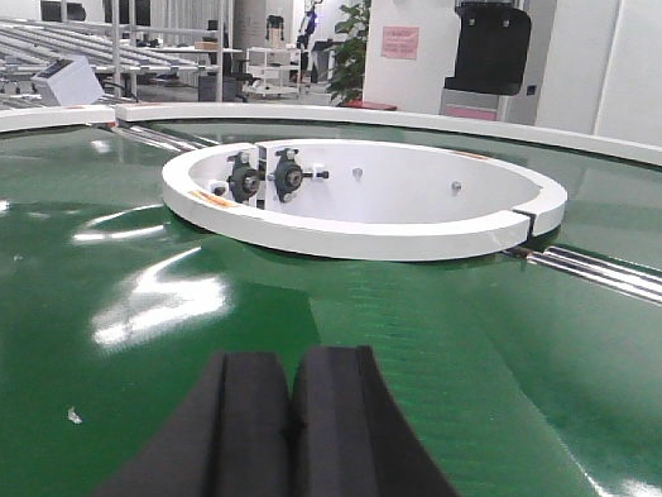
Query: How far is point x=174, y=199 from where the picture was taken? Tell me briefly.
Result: Depth: 0.782 m.
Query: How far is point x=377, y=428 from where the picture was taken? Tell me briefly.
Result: Depth: 0.095 m.
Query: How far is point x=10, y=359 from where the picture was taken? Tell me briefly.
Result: Depth: 0.444 m.
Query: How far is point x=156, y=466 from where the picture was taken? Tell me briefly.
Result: Depth: 0.086 m.
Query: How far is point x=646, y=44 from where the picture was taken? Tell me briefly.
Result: Depth: 3.200 m.
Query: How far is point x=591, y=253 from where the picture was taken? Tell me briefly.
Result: Depth: 0.796 m.
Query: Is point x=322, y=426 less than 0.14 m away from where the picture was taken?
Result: Yes
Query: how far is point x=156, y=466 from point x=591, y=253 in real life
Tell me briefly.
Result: Roughly 0.790 m.
